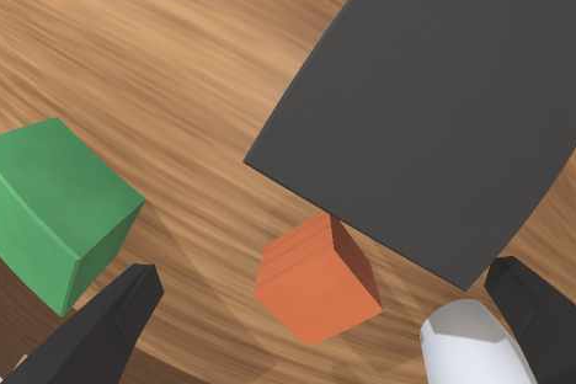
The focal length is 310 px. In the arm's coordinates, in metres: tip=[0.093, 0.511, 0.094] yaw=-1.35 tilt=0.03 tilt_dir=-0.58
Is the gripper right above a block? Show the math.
Block: pixel (318, 280)
Where the gripper would land: (319, 203)
Gap right in the image ~ -0.001 m
Gap up in the image ~ -0.015 m
Image right, in the arm's axes = (cos(yaw), sin(yaw)) = (cos(-1.35), sin(-1.35)) = (0.219, -0.976)
Image up, in the arm's axes = (-sin(yaw), cos(yaw)) = (0.976, 0.219)
Move = gap right * image right + gap up * image up = -0.001 * (0.219, -0.976) + (-0.015) * (0.976, 0.219) = (-0.015, -0.002) m
Target = tip + move = (0.093, 0.511) + (-0.015, -0.002) = (0.078, 0.509) m
Distance to move = sqrt((-0.015)**2 + (-0.002)**2) = 0.015 m
Lined up (within 0.02 m)? 0.015 < 0.02, so yes
